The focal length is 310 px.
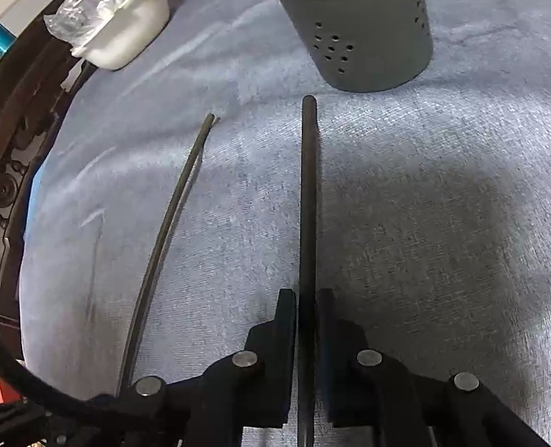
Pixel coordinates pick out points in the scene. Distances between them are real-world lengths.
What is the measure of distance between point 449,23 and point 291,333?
201 mm

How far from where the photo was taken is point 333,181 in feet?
0.482

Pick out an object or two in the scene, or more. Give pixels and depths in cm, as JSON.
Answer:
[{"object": "grey perforated utensil holder", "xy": [358, 4], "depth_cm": 10.7}]

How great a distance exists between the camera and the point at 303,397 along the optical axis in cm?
11.3

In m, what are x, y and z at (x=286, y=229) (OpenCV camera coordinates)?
(0.005, 0.003, 0.150)

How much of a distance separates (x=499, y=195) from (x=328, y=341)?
0.299 feet

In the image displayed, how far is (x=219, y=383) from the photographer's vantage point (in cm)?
7.1

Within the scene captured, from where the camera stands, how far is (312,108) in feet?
0.553

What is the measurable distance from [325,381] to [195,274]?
110 millimetres

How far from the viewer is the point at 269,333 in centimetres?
9.4

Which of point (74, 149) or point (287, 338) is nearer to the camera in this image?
point (287, 338)

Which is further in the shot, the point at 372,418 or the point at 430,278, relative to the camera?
the point at 430,278

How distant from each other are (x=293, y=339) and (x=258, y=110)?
148 mm

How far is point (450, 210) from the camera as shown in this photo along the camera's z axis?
4.51 inches

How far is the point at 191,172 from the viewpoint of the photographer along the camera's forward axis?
7.96 inches

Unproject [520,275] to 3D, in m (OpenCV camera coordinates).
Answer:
(0.092, 0.021, 0.091)

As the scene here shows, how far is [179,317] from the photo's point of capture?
164 mm
